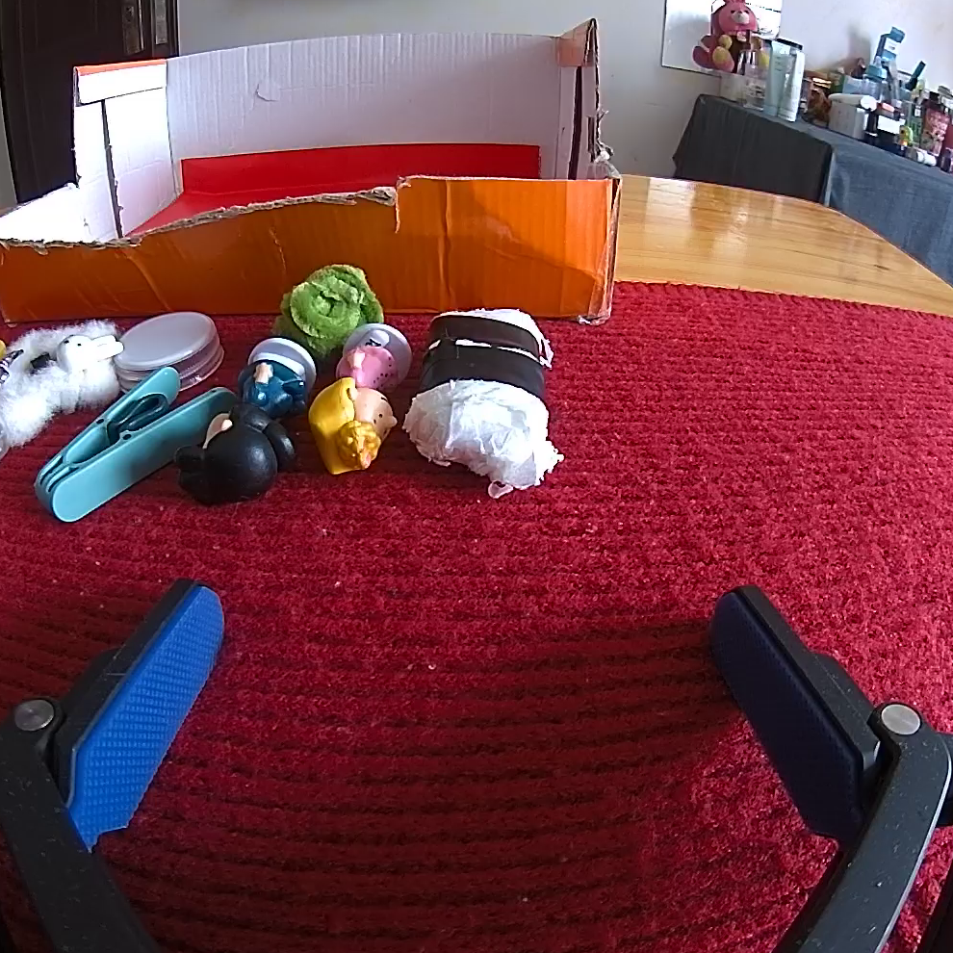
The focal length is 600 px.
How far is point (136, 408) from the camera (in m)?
0.15
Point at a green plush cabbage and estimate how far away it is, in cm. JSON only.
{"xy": [330, 313], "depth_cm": 17.0}
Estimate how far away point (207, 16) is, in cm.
112.6
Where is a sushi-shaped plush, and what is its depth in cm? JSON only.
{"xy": [484, 404], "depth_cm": 13.7}
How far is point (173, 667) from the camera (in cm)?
8.4
